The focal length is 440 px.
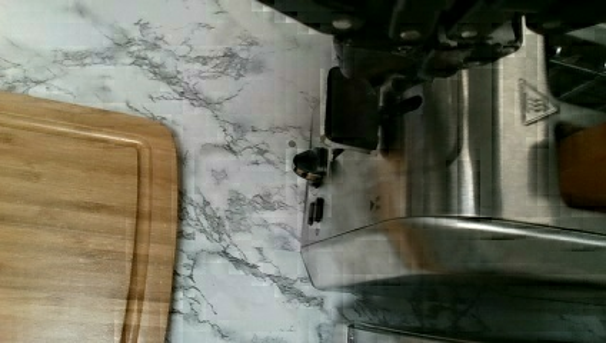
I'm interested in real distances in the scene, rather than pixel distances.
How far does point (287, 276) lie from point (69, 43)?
24.0cm

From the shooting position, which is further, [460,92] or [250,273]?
[250,273]

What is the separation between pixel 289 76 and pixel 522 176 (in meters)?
0.232

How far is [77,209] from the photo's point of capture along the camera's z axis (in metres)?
0.286

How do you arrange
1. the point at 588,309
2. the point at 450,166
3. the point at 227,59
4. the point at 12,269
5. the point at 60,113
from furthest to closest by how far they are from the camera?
the point at 588,309 → the point at 227,59 → the point at 60,113 → the point at 12,269 → the point at 450,166

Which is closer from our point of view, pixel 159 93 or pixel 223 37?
pixel 159 93

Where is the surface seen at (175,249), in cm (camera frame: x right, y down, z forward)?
(-9.1, 5.5, 29.7)

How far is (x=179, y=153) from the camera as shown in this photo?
0.333m

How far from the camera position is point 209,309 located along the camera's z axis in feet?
1.016

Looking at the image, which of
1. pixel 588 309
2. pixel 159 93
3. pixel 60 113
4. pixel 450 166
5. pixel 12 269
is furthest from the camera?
pixel 588 309

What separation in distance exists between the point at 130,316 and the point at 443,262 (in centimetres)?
20.1

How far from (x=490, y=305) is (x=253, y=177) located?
22.7 centimetres

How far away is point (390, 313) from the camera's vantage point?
34.7 cm

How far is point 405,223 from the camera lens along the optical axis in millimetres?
191

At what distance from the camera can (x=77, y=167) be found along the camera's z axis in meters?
0.293

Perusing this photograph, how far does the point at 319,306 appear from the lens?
0.332 metres

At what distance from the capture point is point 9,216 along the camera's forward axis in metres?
0.274

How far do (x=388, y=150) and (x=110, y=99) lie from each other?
0.225m

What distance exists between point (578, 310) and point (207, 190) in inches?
13.56

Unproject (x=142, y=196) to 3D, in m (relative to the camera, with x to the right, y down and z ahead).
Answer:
(-0.114, 0.020, 0.301)

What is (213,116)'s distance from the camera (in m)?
0.348

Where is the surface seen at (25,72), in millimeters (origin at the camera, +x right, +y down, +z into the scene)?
(-205, -68, 317)

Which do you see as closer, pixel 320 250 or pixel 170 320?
pixel 320 250
